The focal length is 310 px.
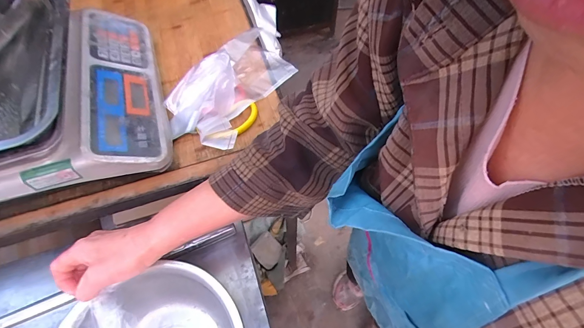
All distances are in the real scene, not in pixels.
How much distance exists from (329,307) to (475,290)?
1033mm

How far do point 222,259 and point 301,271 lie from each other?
0.74m

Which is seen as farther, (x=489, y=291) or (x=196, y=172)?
(x=196, y=172)

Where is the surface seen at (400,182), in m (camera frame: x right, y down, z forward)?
(0.081, 0.014, 0.229)

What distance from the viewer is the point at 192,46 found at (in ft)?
1.86

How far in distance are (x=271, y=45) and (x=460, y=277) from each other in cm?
80.7

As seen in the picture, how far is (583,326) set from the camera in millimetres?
129

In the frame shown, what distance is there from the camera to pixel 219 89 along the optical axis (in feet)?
1.44

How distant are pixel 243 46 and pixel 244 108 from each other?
12.1cm

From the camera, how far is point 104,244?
327 mm

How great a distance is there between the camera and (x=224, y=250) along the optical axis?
1.472 feet

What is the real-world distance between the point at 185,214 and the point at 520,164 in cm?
30.4

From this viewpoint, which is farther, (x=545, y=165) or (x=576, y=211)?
(x=545, y=165)

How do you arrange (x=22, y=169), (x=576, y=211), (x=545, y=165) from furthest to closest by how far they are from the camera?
1. (x=22, y=169)
2. (x=545, y=165)
3. (x=576, y=211)

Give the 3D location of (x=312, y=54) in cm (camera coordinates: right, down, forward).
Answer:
(11.7, -63.6, 177.5)

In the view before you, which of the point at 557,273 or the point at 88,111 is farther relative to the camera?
the point at 88,111

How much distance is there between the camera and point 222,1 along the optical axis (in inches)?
24.86

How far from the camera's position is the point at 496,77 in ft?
0.51

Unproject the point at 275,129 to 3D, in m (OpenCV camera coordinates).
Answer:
(-0.019, -0.039, 0.348)

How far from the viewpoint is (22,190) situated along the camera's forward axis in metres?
0.36

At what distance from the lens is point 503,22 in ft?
0.49

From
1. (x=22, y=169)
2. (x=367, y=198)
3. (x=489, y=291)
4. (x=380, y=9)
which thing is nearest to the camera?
(x=489, y=291)

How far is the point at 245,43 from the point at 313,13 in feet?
4.48
